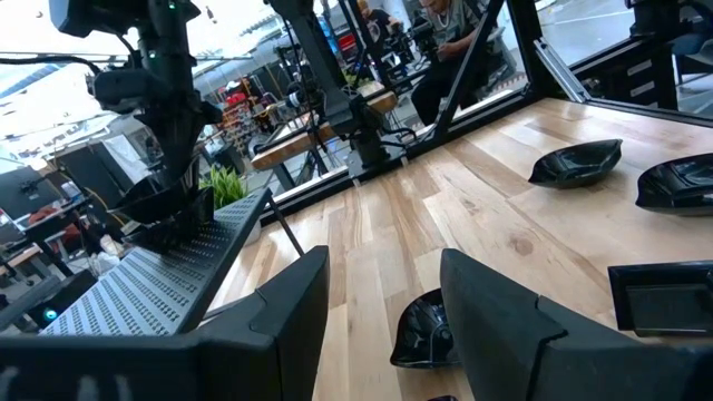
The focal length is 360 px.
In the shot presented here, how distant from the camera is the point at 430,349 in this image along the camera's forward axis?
0.945 feet

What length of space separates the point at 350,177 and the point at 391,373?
0.494 meters

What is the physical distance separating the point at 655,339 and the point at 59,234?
3745 millimetres

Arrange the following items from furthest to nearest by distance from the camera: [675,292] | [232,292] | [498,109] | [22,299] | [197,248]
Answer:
[22,299] → [498,109] → [232,292] → [197,248] → [675,292]

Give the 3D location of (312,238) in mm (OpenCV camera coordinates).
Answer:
(-76, 58, 591)

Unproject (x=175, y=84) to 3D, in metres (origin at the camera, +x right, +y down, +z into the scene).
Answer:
(-0.215, -0.140, 0.419)

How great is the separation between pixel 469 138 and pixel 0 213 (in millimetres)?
3644

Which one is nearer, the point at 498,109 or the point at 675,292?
the point at 675,292

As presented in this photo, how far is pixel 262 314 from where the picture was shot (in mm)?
64

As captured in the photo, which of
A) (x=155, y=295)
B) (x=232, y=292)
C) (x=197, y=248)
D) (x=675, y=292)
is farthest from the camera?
(x=232, y=292)

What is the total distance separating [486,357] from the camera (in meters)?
0.079

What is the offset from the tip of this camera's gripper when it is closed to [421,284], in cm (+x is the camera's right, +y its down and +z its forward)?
(5.4, 6.4, 26.2)

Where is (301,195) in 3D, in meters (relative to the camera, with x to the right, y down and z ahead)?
(-0.126, -0.018, 0.788)

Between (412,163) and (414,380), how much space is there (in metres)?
0.483

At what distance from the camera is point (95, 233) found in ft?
9.862

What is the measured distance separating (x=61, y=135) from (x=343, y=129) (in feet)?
13.277

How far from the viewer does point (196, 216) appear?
0.461 metres

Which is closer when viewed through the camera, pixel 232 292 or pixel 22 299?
pixel 232 292

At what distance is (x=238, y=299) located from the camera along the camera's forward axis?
1.721ft

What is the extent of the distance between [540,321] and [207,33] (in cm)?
443.0

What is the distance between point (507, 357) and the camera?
0.230 ft

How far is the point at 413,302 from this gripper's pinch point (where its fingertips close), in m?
0.229

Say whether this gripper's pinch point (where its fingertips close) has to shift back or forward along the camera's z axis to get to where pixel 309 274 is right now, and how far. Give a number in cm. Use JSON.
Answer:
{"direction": "back", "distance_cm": 2.6}

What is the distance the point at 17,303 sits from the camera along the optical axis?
7.554 ft

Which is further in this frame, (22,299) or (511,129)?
(22,299)

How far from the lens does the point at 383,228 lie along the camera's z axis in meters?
0.513

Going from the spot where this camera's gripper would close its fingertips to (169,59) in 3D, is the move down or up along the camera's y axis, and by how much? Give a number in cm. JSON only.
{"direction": "up", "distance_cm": 18.6}
